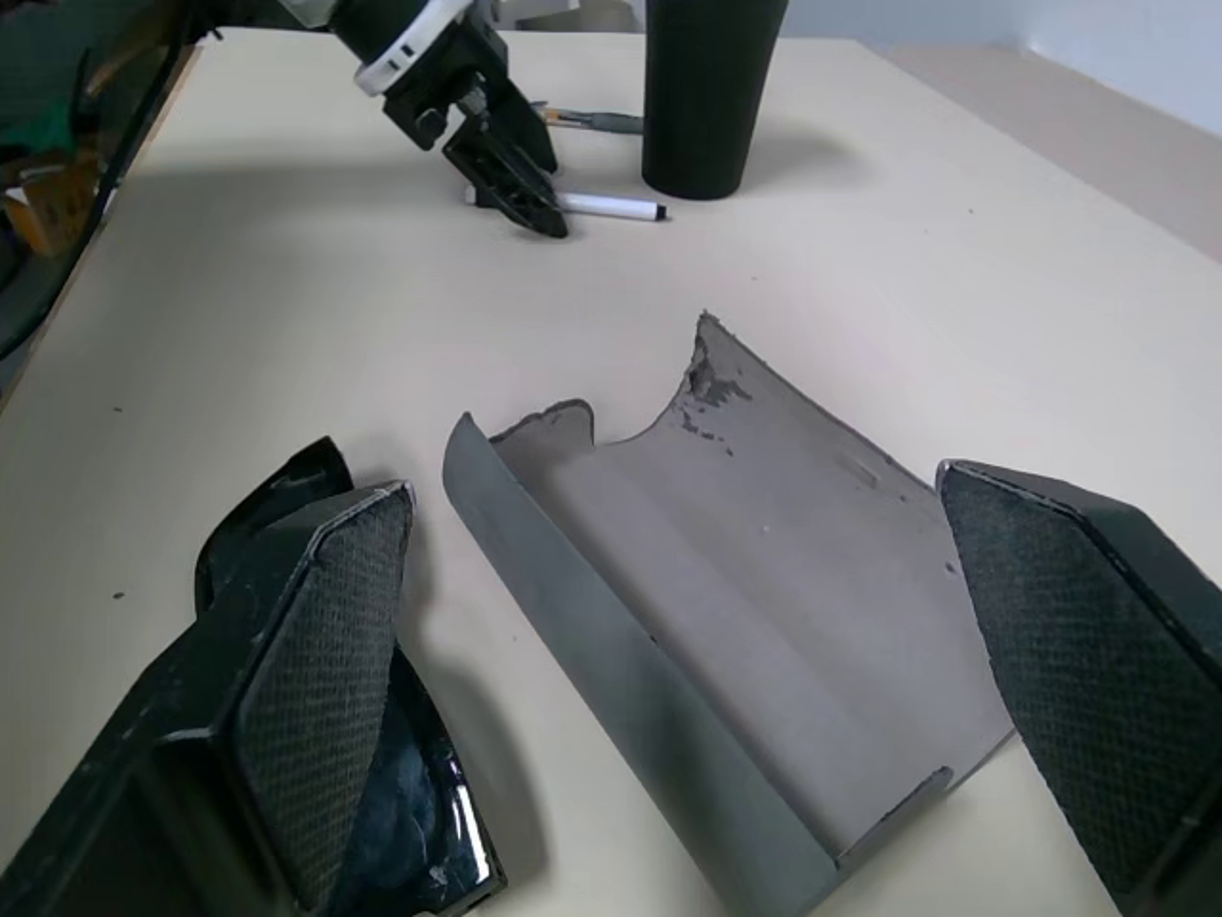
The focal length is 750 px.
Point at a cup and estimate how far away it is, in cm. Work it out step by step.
Location: (711, 98)
Edges: (643, 96), (760, 101)
Size in the image = sqrt((760 - 643)^2 + (101 - 96)^2) = 117 px
Real size: about 6.4 cm
Distance from the camera = focal length * real size / size in the image = 750 * 6.4 / 117 = 41.0 cm
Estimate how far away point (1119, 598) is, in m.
0.067
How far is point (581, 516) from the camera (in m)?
0.242
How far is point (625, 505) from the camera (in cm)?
24.9
